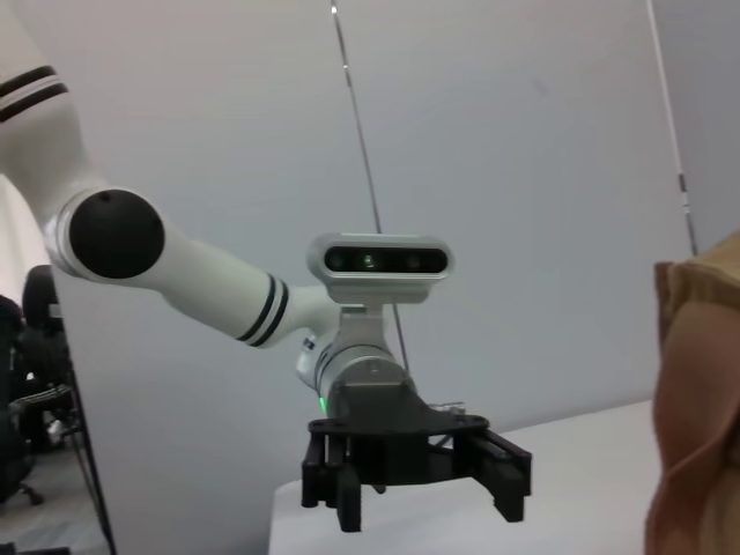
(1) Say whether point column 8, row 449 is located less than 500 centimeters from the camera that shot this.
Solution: Yes
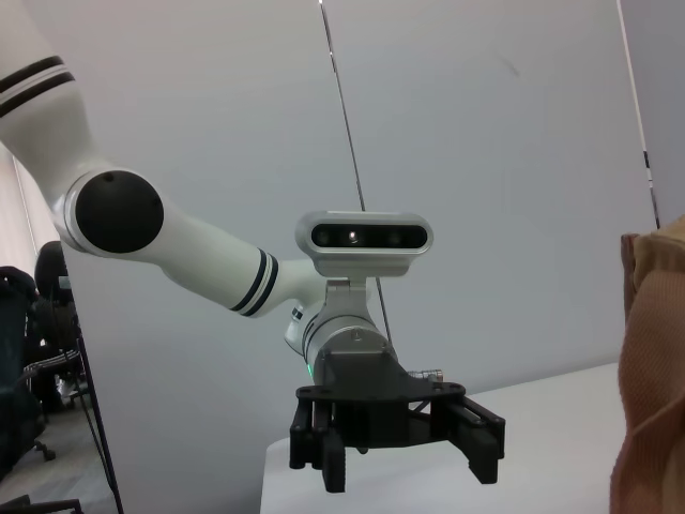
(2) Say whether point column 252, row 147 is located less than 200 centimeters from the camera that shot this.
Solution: Yes
